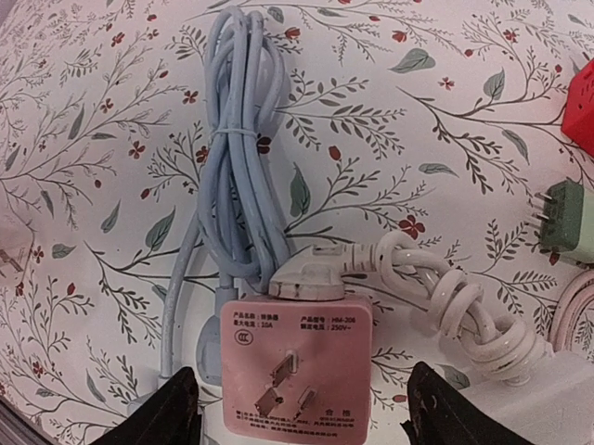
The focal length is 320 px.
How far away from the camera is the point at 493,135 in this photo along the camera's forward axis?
0.568ft

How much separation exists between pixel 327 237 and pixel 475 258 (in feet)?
0.292

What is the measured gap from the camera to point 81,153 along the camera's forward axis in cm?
21.6

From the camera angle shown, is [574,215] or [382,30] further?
[382,30]

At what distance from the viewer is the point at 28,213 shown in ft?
0.714

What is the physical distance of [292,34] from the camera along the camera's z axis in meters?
0.204

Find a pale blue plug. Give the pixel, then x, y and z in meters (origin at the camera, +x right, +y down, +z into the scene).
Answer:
(209, 358), at (-0.054, 0.084, 0.175)

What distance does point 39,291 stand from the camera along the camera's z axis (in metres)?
0.203

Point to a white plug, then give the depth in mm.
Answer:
[311, 276], 127 mm

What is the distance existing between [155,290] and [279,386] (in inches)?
4.59

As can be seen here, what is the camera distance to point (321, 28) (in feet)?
0.663

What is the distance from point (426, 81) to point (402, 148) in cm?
5.5

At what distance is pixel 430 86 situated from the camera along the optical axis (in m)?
0.184

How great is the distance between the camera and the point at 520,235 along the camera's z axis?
0.529 ft

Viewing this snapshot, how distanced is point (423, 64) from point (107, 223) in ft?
0.818

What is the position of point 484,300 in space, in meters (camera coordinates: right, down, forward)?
(0.108, 0.047, 0.159)

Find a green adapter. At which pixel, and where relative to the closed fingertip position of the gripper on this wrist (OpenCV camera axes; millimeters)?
(561, 218), offset (150, -54, 45)

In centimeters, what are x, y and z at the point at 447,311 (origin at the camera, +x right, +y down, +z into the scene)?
(5.7, 3.5, 10.8)

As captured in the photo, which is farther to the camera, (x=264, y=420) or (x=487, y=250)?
(x=487, y=250)

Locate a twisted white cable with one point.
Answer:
[464, 315]

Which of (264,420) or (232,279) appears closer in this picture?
(264,420)

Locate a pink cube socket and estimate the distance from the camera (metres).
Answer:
(295,370), 0.110 metres
